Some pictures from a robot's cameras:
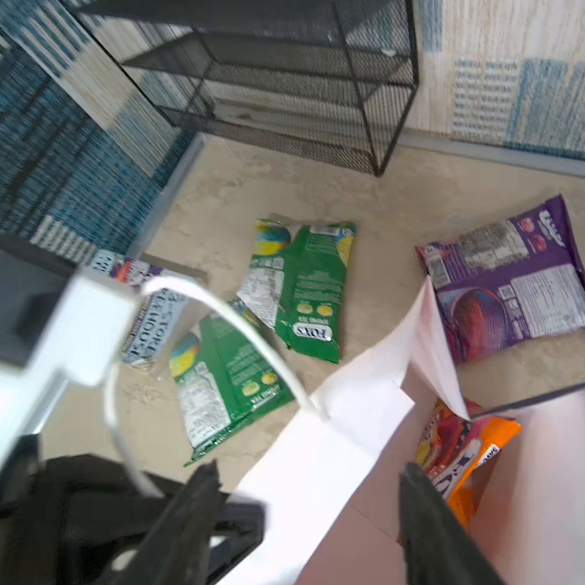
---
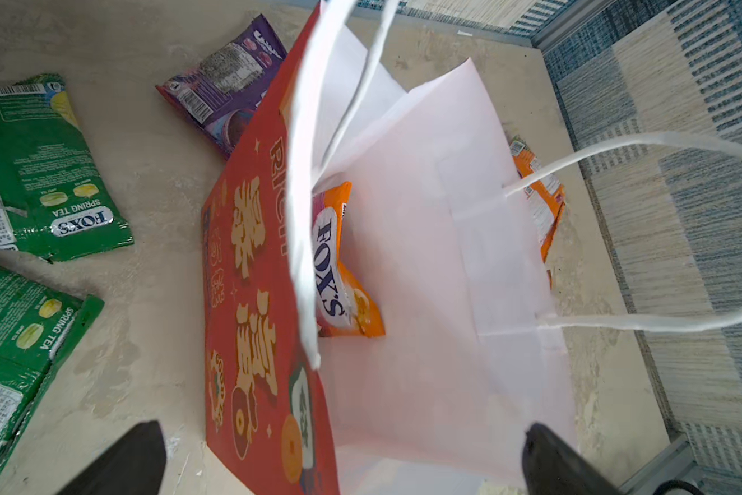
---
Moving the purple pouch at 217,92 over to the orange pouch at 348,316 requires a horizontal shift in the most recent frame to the right.
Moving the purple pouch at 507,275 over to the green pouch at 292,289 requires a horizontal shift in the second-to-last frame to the left.
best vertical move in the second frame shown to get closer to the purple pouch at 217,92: up
